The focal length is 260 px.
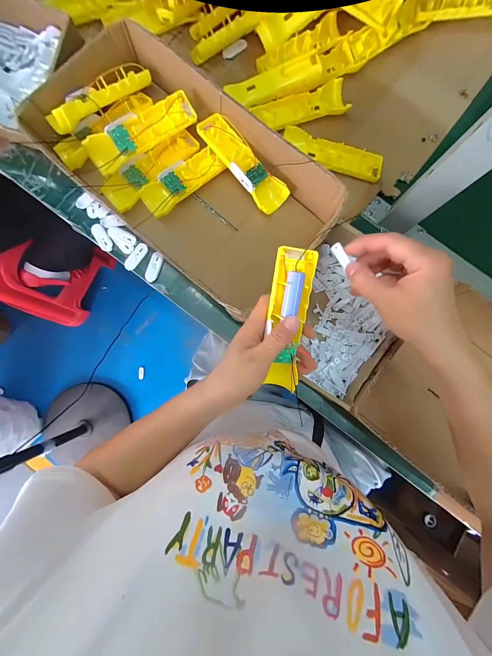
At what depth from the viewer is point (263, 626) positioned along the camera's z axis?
148 mm

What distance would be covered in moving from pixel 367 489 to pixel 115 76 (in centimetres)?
86.9

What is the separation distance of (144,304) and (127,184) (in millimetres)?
738

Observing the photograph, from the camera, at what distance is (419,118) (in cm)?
44.9

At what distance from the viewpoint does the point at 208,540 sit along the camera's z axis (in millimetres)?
183

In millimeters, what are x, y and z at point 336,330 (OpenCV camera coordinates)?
(142, 4, 413)

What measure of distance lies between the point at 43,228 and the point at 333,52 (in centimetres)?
77.3

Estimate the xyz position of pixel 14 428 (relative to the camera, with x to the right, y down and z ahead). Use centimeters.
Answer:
(-88.0, 38.4, 100.1)

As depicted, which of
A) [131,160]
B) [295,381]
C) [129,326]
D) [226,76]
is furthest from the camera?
[129,326]

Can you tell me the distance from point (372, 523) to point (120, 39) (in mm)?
666

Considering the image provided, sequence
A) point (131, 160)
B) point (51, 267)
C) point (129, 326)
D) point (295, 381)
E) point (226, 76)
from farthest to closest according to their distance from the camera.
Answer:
1. point (129, 326)
2. point (51, 267)
3. point (226, 76)
4. point (131, 160)
5. point (295, 381)

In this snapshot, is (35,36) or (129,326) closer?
(35,36)

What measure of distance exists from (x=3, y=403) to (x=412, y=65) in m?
1.543

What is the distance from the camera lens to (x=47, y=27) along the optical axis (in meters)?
0.403

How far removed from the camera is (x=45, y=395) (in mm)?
1225

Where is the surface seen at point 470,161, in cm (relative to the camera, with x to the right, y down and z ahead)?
(23.3, -17.3, 27.3)

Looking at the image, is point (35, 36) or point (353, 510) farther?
point (35, 36)

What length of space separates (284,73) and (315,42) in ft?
0.318

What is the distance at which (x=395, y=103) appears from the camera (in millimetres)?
455

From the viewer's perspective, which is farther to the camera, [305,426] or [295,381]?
[305,426]

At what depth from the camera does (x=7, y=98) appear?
0.408 metres

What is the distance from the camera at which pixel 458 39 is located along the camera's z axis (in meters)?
0.452

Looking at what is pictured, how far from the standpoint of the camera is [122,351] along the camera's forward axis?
1075 millimetres
